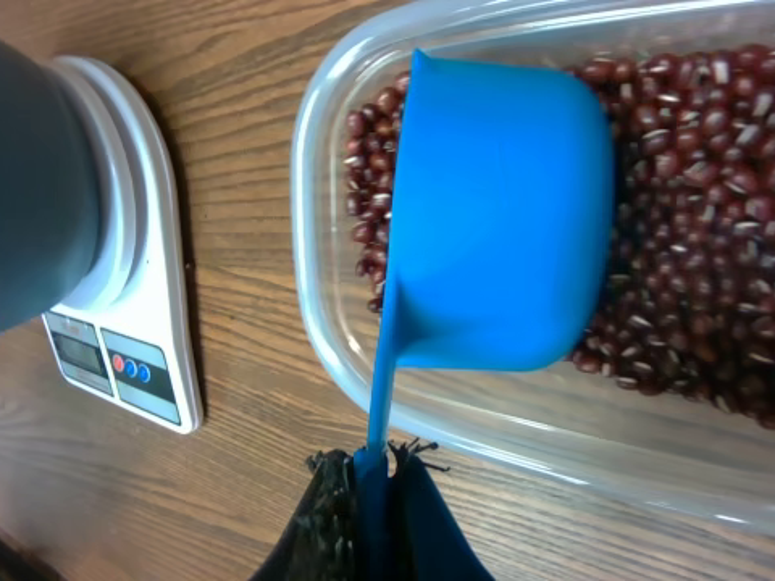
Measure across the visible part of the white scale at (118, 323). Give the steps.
True span ≈ 21.9 cm
Opposite edges: (86, 59), (127, 410)
Span in the image = sqrt((127 - 86)^2 + (410 - 59)^2) = 353 px
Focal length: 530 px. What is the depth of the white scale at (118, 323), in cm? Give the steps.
Distance from the camera = focal length * true span / span in the image = 530 * 21.9 / 353 = 32.9 cm
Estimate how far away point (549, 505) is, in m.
0.214
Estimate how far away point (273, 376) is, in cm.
28.8
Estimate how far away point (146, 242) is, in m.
0.287
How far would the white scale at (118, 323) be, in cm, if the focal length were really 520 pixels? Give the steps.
Distance from the camera = focal length * true span / span in the image = 520 * 21.9 / 353 = 32.3 cm
